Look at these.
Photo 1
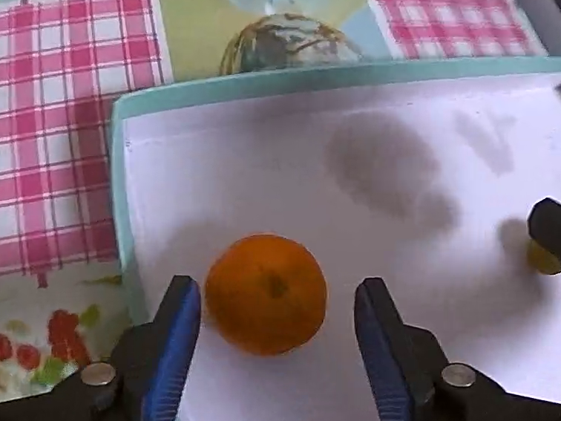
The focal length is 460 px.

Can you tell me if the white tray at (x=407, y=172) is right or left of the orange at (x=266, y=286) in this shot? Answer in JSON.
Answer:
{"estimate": "right"}
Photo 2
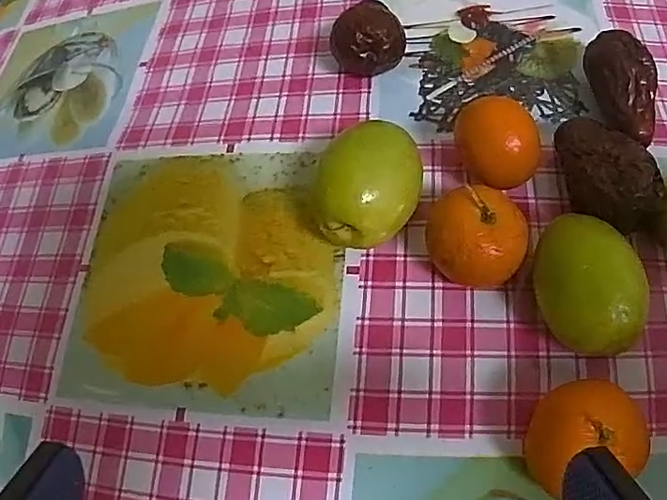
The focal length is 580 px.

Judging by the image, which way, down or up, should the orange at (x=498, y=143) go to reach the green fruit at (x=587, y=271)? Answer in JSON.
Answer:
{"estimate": "down"}
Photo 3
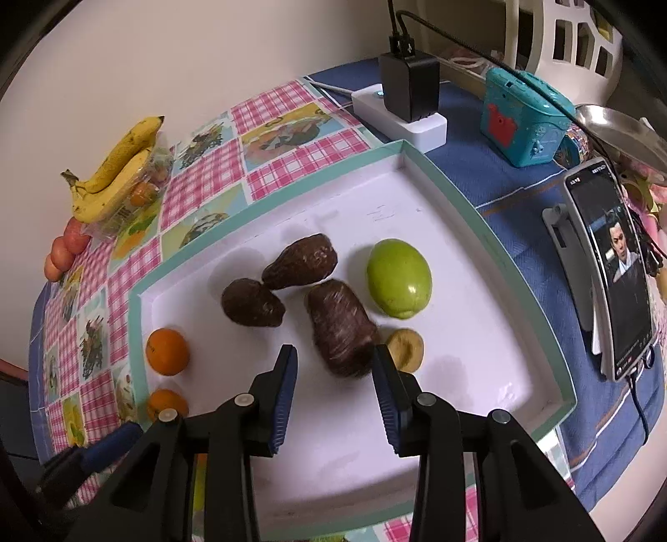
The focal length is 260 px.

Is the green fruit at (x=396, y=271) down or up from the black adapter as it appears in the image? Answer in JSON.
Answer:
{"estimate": "down"}
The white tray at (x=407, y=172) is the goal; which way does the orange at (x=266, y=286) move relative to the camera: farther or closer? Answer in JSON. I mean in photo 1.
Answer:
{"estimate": "farther"}
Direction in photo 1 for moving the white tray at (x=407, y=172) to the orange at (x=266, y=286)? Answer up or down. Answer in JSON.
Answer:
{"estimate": "down"}
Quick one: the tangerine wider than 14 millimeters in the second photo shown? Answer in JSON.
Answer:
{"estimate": true}
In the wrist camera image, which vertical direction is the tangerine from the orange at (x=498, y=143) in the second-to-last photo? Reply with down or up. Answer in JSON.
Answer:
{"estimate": "down"}
